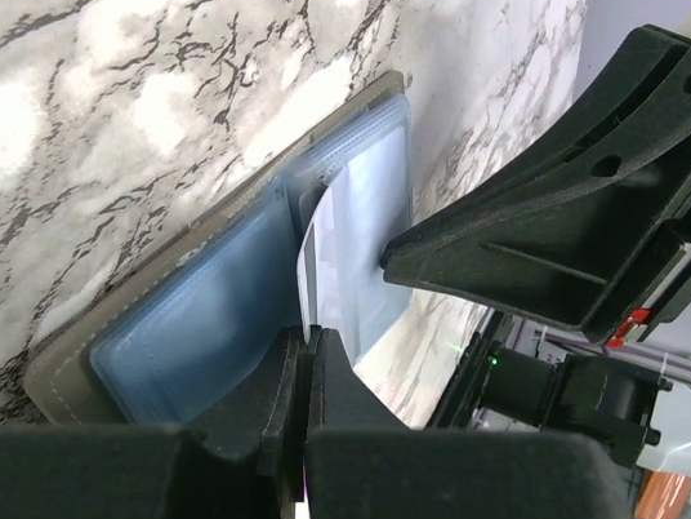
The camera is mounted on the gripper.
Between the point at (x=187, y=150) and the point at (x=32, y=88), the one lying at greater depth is the point at (x=187, y=150).
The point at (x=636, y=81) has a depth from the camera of 17.3 cm.
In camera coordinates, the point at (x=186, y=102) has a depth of 11.4 cm.
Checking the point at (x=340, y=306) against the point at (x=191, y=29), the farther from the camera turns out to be the point at (x=340, y=306).
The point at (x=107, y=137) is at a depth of 10.0 cm.
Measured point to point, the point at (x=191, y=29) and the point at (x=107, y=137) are 3.1 cm apart.
